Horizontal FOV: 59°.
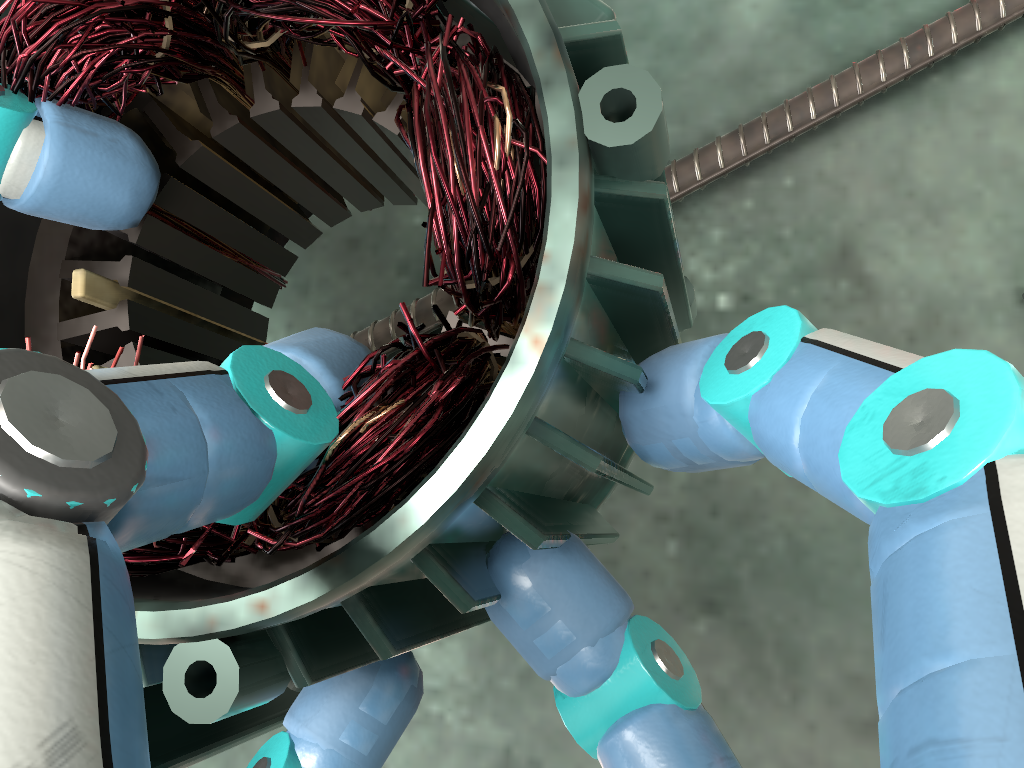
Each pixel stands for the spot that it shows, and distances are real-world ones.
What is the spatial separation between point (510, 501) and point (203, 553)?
1.50 inches

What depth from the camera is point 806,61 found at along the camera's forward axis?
0.269 meters

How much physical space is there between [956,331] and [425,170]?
197 mm

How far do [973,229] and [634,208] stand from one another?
0.184 metres

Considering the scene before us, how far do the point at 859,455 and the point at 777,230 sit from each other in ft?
0.665

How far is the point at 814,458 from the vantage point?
0.079 m

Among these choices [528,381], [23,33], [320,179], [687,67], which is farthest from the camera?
[687,67]

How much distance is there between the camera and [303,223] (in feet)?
0.559

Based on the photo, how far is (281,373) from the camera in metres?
0.092

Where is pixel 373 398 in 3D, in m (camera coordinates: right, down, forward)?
(-0.015, 0.002, 0.095)

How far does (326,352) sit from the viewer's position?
102 mm

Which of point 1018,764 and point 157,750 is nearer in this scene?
point 1018,764

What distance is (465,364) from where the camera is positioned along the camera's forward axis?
10.0 cm

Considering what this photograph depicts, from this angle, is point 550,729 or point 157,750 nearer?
point 157,750

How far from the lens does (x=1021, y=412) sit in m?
0.062

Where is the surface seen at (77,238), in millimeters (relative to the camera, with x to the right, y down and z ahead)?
(-69, -23, 142)

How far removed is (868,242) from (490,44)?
0.543 feet

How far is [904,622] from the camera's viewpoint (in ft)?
0.187

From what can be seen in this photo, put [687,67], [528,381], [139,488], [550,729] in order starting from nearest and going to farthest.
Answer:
[139,488], [528,381], [550,729], [687,67]

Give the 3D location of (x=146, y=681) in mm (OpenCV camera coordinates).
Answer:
(-44, 36, 109)

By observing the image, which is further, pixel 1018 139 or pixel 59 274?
pixel 1018 139

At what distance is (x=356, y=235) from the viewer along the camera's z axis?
0.290 m

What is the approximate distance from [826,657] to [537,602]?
15.5cm
